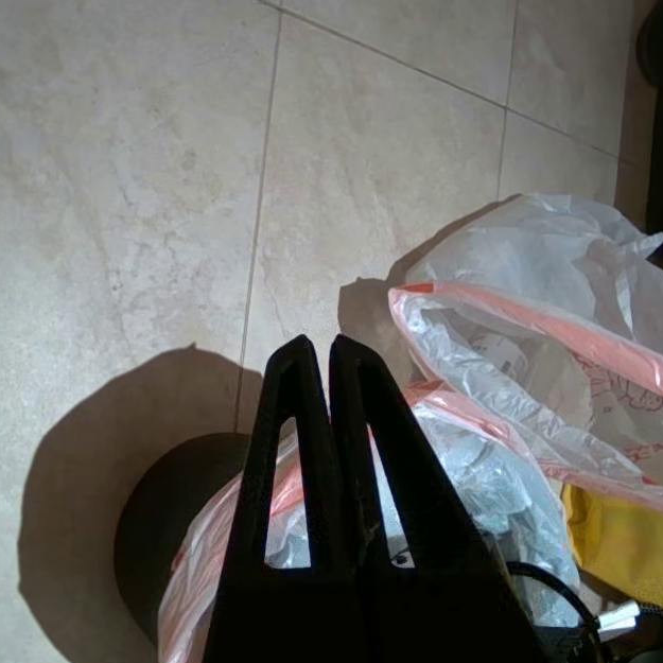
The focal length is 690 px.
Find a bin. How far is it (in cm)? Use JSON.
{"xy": [160, 509], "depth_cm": 52.4}
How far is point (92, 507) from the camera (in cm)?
56.8
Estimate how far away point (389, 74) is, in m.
0.689
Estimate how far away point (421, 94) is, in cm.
70.8
